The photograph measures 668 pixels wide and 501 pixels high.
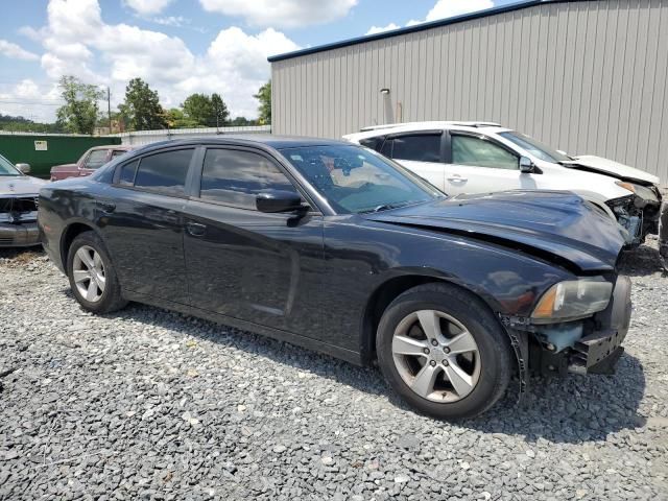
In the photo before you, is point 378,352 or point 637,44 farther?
point 637,44

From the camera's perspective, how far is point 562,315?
8.62 ft

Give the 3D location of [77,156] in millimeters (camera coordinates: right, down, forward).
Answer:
(-11288, -4161, 24062)

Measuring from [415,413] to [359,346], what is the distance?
487mm

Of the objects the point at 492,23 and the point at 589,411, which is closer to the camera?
the point at 589,411

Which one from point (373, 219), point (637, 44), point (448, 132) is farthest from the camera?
point (637, 44)

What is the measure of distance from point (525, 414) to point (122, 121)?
83.1 m

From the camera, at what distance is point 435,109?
13.7 metres

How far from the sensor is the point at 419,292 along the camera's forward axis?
114 inches

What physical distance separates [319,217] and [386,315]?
0.74m

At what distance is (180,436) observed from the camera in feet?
9.30

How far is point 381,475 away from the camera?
250 centimetres

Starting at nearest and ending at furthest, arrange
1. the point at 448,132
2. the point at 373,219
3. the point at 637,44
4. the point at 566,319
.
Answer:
the point at 566,319 → the point at 373,219 → the point at 448,132 → the point at 637,44

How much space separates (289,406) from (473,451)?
41.3 inches

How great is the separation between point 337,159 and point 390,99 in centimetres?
1102

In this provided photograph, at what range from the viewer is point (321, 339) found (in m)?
3.32

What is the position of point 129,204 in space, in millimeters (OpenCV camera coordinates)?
(-1612, -367, 4316)

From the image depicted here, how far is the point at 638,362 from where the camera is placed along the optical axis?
365 cm

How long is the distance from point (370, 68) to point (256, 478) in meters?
13.5

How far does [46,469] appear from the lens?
2.59m

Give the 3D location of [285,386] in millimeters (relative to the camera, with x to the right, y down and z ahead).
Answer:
(-300, 841, 3373)

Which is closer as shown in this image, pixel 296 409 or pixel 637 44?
pixel 296 409

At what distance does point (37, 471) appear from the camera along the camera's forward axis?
2.57m
